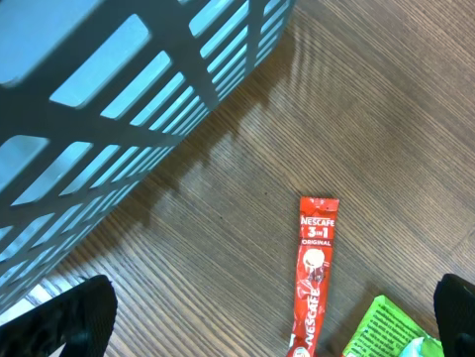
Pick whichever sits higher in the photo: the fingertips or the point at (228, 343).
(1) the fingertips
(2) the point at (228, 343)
(1)
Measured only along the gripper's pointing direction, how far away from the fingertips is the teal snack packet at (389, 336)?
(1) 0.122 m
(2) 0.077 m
(1)
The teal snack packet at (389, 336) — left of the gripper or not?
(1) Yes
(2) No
(2)
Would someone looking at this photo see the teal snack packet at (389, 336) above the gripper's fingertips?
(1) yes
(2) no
(2)
